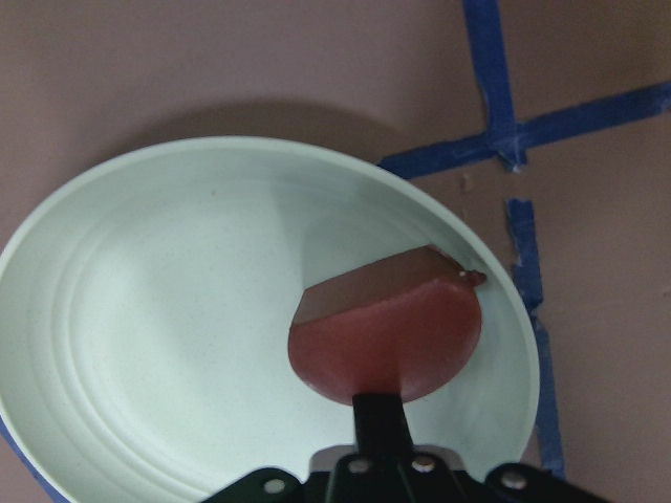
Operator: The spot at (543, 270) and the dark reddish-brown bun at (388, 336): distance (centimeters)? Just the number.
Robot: 7.3
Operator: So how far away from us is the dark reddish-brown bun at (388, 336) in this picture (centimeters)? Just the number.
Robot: 14.2
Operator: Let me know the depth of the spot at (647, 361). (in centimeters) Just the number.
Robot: 19.5
